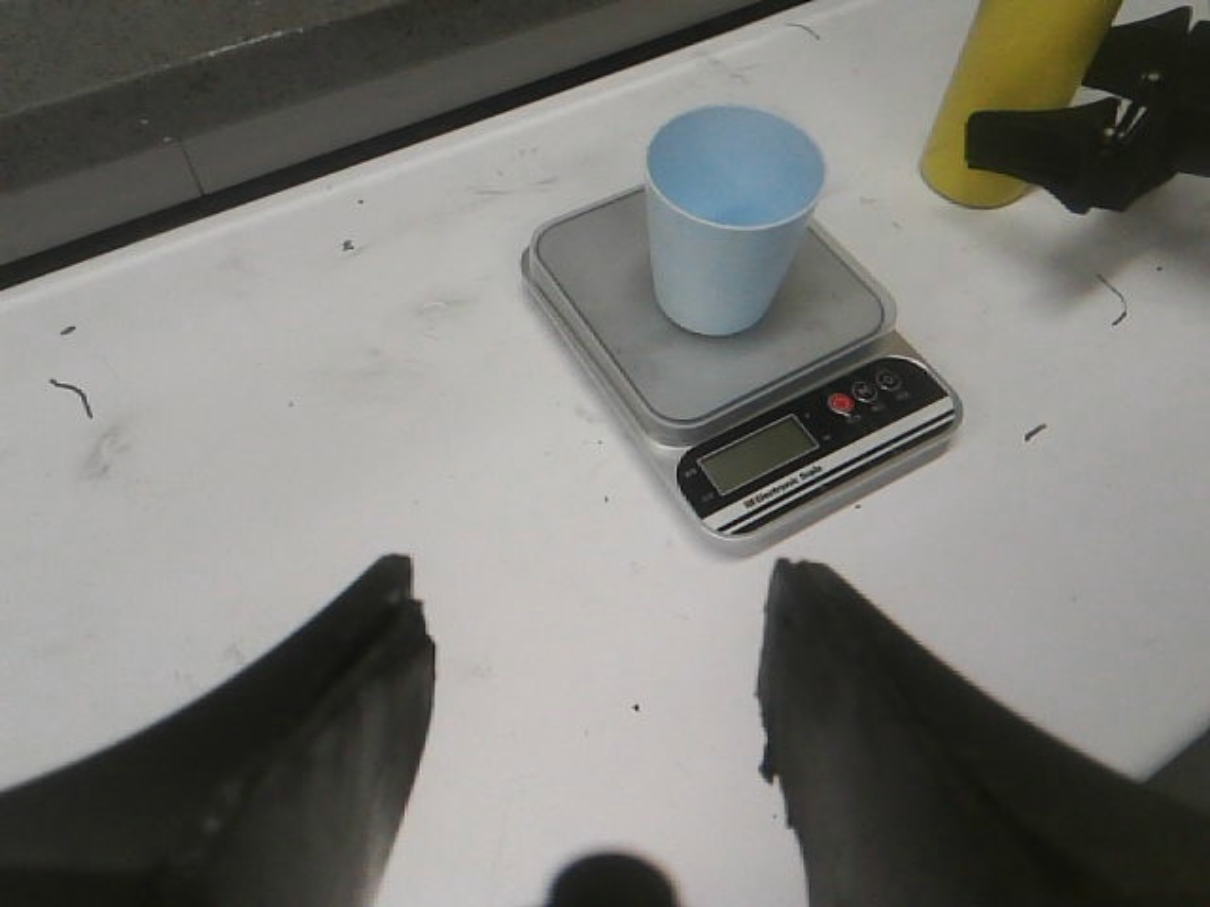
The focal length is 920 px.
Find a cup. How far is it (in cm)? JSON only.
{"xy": [732, 171], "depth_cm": 42.0}
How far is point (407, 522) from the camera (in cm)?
42.1
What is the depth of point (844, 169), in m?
0.567
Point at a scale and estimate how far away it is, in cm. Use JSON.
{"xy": [770, 424], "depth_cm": 42.8}
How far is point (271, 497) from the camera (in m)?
0.426
